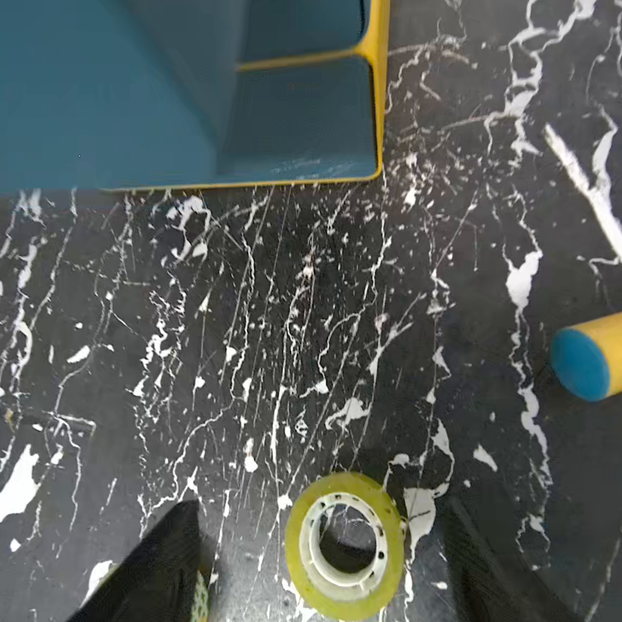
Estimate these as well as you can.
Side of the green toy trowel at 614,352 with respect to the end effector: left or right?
With respect to the fingers, the green toy trowel at 614,352 is located on the right.

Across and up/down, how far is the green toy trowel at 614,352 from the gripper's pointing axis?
To center the green toy trowel at 614,352 on the tool axis, the gripper moves 9.7 centimeters right and 2.1 centimeters up.

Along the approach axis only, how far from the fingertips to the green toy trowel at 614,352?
Along where the gripper points, the separation between its tips and the green toy trowel at 614,352 is 4.3 centimeters.

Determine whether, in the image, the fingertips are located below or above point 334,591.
The fingertips appear above point 334,591 in the image.

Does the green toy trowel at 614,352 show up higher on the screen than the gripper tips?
Yes.

